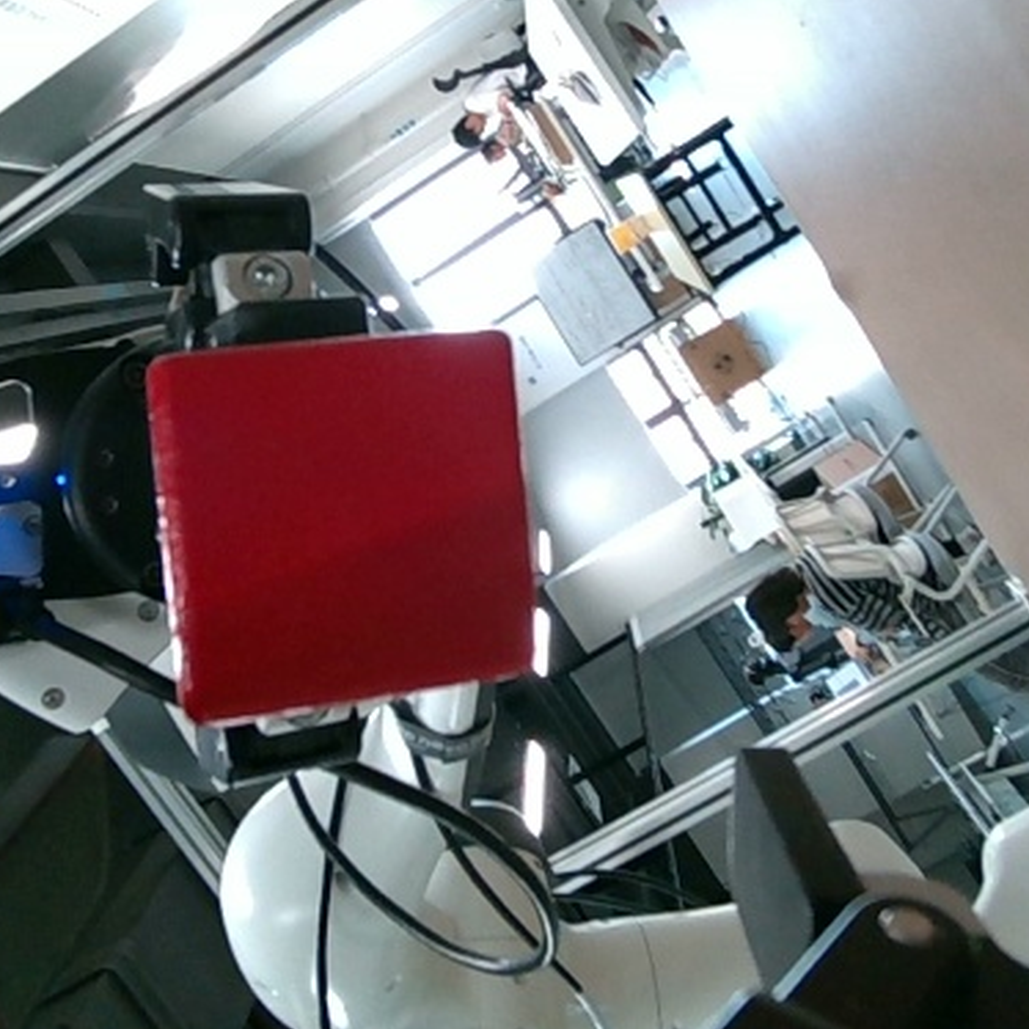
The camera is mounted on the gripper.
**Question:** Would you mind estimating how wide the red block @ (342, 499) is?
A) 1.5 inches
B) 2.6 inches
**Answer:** B

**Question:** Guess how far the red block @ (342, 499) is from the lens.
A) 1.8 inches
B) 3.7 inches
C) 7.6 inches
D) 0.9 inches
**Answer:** C

